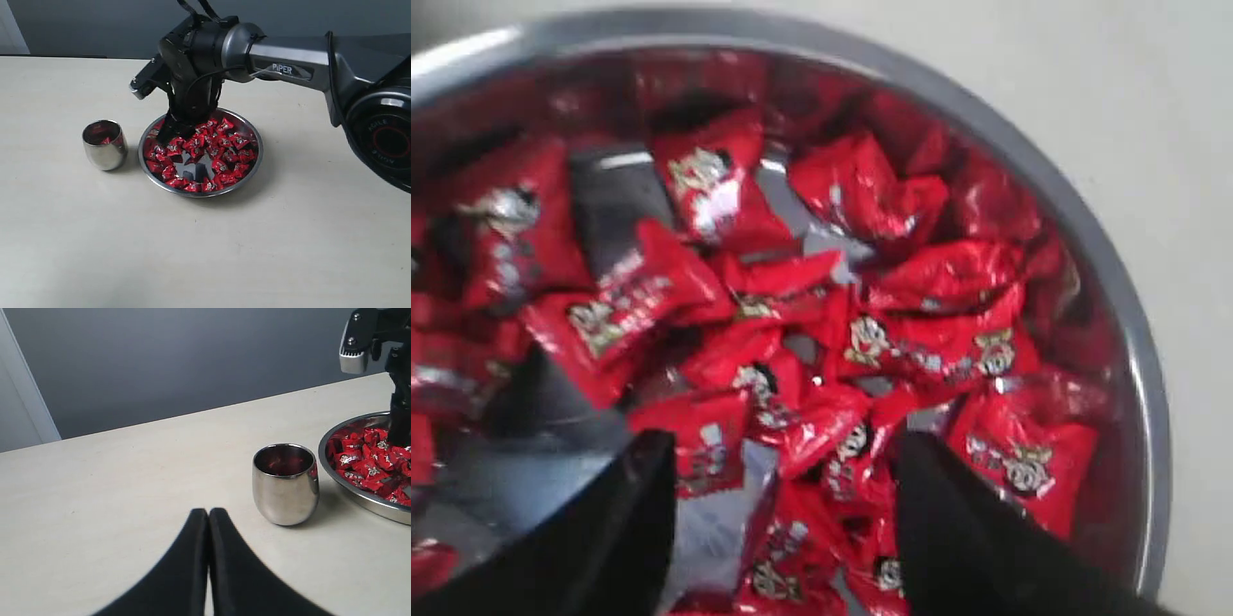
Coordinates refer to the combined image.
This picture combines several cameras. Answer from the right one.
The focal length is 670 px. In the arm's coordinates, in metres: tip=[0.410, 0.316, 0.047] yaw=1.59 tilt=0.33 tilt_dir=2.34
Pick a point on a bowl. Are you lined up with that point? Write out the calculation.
Bowl: pixel (1128, 349)
Where the gripper would land: (746, 409)
Offset right in the image ≈ 0.094 m
Offset up in the image ≈ 0.014 m
Image right, in the arm's axes = (cos(yaw), sin(yaw)) = (cos(1.59), sin(1.59)) = (-0.019, 1.000)
Image up, in the arm's axes = (-sin(yaw), cos(yaw)) = (-1.000, -0.019)
Move = offset right * image right + offset up * image up = 0.094 * (-0.019, 1.000) + 0.014 * (-1.000, -0.019) = (-0.016, 0.094) m
New position = tip + move = (0.410, 0.316) + (-0.016, 0.094) = (0.394, 0.410) m
Length of the move = sqrt((-0.016)^2 + 0.094^2) = 0.095 m
Lined up (within 0.02 m)? 0.095 >= 0.02, so no
